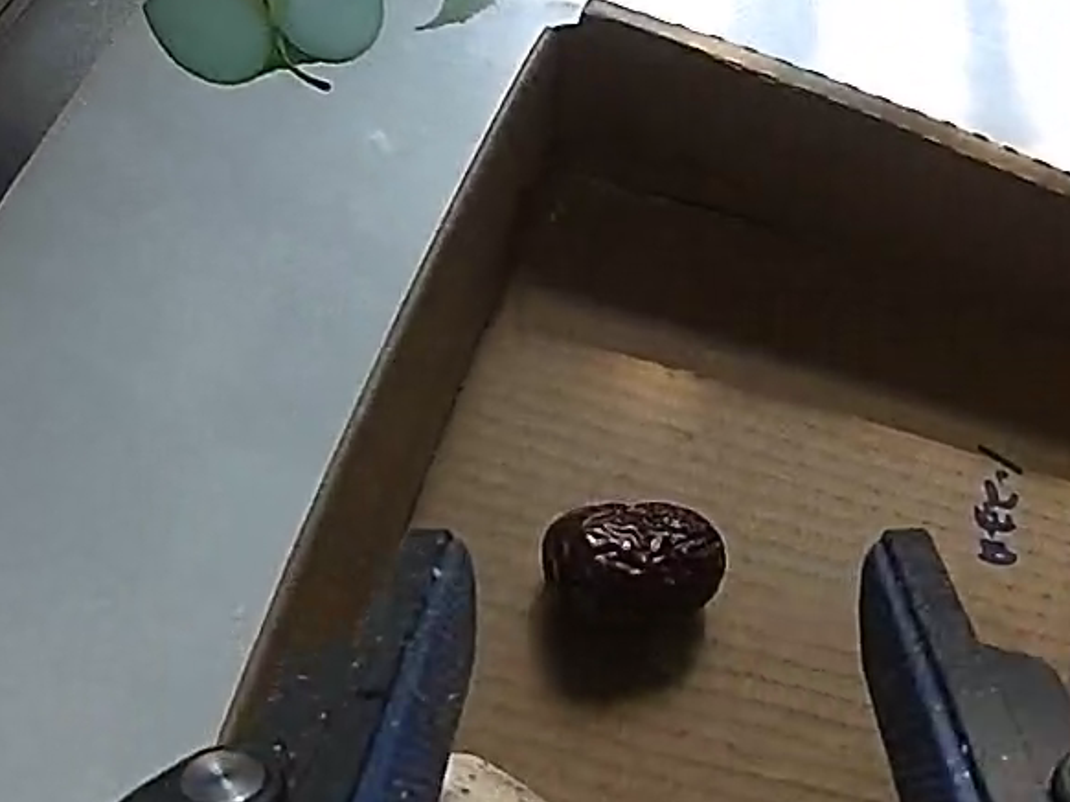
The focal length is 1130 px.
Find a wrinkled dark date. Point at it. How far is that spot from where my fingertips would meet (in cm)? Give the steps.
Where the fingertips would meet: at (667, 557), depth ≈ 13.1 cm
Wrinkled dark date: at (635, 556), depth ≈ 16.3 cm
Forward = object depth − fingertip depth = 16.3 − 13.1 = 3.2 cm
Right of the fingertips ≈ -0.5 cm
Down from the fingertips ≈ 0.9 cm
Distance = √(forward² + right² + down²) = √(3.2² + (-0.5)² + 0.9²) = 3.4 cm
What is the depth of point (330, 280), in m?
0.191
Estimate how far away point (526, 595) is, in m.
0.170
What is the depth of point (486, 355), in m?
0.191
